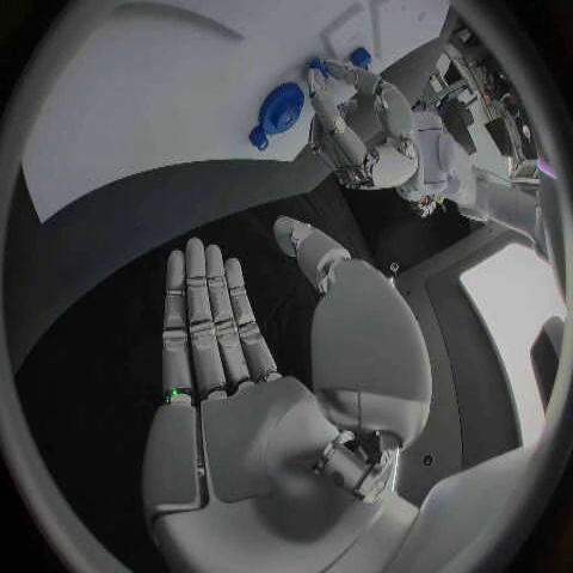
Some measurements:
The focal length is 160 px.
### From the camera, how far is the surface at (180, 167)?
approximately 148 mm

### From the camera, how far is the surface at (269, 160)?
approximately 279 mm

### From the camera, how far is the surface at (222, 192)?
approximately 273 mm

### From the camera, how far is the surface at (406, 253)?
approximately 2129 mm

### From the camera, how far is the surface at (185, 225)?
approximately 266 mm

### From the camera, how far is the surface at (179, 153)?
approximately 123 mm

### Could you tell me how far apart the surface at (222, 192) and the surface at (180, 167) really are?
approximately 128 mm

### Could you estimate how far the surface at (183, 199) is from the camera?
approximately 202 mm

